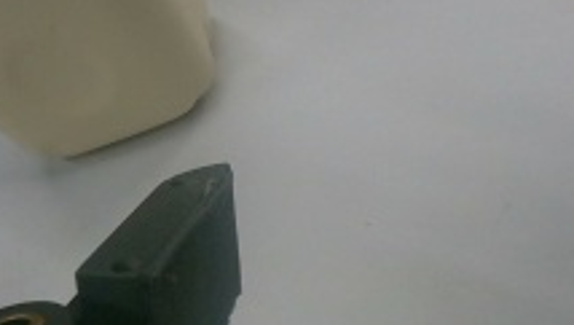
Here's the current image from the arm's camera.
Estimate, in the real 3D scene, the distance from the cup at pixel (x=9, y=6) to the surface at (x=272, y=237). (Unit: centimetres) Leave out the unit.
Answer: 10.2
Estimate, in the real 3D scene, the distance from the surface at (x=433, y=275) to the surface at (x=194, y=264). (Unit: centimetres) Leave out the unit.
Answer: 9.6
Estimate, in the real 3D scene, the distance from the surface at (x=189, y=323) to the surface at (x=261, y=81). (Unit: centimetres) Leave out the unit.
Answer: 16.6
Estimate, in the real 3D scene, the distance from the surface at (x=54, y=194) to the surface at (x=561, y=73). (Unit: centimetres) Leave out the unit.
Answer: 19.0
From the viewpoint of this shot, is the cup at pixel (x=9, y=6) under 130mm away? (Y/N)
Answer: N
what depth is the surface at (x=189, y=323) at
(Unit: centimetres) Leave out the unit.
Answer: 8.0
